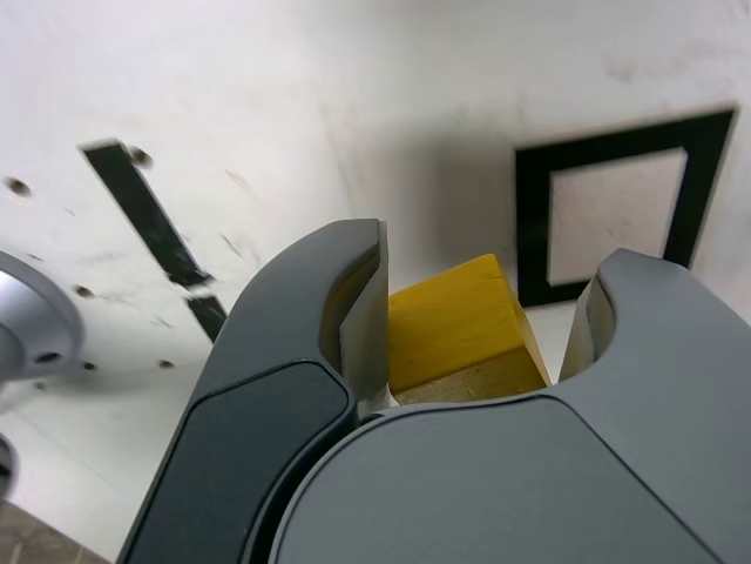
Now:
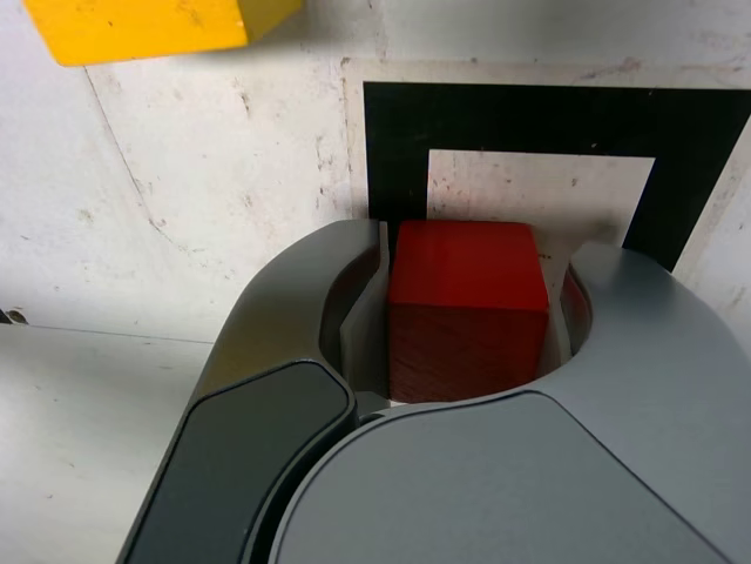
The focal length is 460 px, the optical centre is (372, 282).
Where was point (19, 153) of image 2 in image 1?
[276, 233]
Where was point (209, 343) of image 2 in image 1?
hidden
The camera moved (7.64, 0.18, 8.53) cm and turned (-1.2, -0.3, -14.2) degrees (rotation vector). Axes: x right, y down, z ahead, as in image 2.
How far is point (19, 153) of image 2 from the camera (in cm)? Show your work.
In image 1: (276, 233)
Lens distortion: small
With the camera's turn undone = (276, 233) rotated by (1.2, 0.3, 14.2) degrees = (294, 202)
Disparity in x = 294 − 19 = 275 px
Pixels from centre = 294 − 372 = -78 px
Depth = (focal length × move right − pixels from centre × move ahead) / disparity = (460 × 7.64 − (-78) × 8.53) / 275 = (3514.4 − (-665.34)) / 275 = 4179.74 / 275 = 15.2 cm
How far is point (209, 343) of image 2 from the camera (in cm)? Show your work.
In image 1: hidden, so can't triangulate
Depth by eye ≈ 20.1 cm
